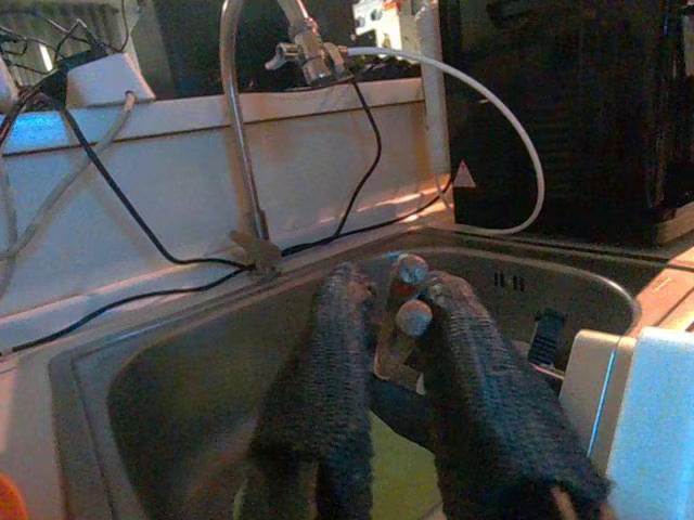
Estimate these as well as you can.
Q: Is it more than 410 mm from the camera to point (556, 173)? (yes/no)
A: Yes.
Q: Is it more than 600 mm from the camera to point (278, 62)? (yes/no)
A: No.
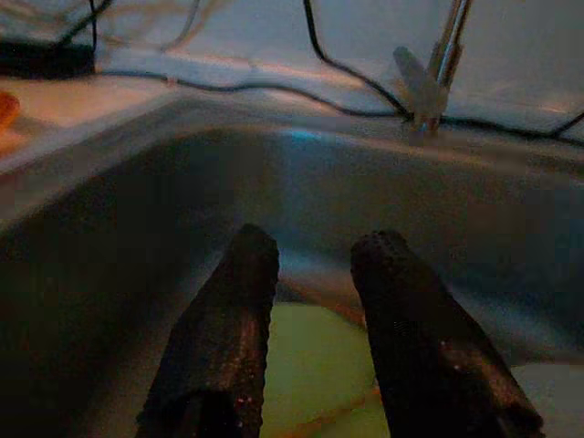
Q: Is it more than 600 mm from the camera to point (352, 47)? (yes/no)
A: No.
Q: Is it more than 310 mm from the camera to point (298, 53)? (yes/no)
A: Yes.
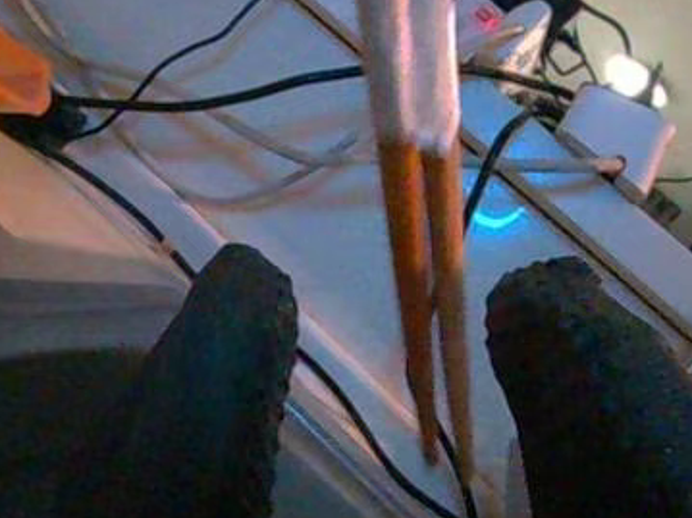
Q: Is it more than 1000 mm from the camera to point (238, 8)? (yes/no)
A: No.
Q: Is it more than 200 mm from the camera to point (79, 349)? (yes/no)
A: Yes.
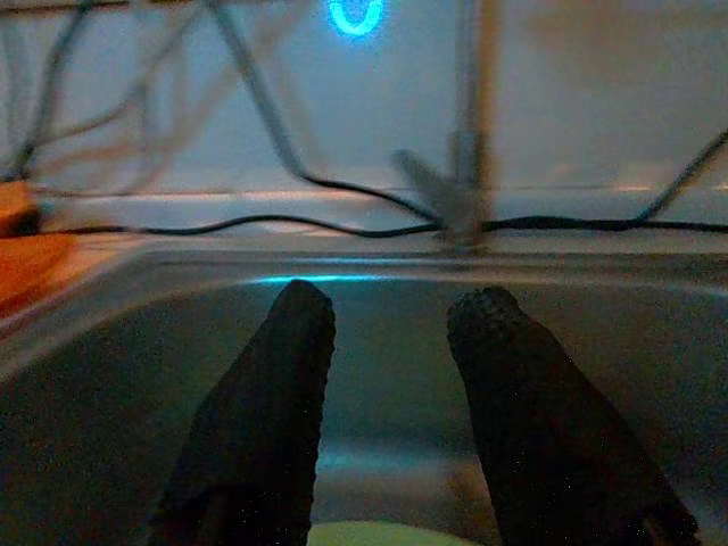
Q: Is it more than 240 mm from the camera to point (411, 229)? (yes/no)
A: Yes.
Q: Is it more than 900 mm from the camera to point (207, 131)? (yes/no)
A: No.
